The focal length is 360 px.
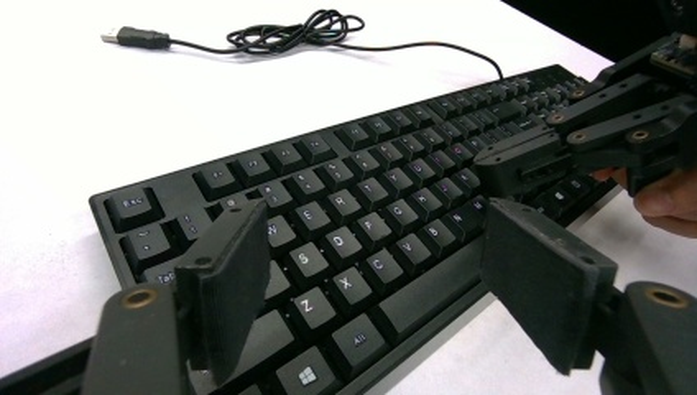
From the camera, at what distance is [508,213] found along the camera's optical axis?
90mm

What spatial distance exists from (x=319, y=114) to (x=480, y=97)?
0.129 metres

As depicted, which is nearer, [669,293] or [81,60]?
[669,293]

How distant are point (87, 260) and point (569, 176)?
28.1 cm

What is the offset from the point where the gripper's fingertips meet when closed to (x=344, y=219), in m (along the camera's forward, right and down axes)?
(0.061, -0.012, 0.003)

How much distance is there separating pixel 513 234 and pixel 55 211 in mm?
195

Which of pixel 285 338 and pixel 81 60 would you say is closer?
pixel 285 338

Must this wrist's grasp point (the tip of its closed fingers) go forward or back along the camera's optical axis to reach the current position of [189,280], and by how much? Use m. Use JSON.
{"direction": "back", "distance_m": 0.047}

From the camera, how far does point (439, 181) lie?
0.205m

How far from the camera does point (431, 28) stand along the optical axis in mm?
416

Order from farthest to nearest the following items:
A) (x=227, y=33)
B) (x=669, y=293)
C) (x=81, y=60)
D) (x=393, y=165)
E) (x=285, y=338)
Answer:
1. (x=227, y=33)
2. (x=81, y=60)
3. (x=393, y=165)
4. (x=285, y=338)
5. (x=669, y=293)

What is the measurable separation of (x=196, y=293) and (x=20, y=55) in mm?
274

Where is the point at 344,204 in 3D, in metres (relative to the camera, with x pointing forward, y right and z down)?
(0.178, -0.002, 0.004)

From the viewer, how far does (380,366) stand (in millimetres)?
137

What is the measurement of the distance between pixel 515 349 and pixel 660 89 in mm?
141

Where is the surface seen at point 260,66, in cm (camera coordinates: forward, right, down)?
(28.5, -7.0, -10.5)

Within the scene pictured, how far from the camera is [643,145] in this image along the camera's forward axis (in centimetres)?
14.8

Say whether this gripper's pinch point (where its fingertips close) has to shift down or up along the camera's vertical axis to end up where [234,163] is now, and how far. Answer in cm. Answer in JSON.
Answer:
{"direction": "up", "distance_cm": 2.5}

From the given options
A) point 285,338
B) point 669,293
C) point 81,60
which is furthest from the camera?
point 81,60

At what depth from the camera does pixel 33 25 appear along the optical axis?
25.8cm

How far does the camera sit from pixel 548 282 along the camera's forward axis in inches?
2.99

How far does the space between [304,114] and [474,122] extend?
123 mm

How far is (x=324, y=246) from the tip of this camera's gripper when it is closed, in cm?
5.6

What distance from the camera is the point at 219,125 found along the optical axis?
229 mm

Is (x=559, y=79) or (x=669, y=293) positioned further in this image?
(x=559, y=79)

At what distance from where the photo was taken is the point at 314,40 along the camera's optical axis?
0.321m

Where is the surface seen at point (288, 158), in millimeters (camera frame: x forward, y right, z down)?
(189, -32, -20)
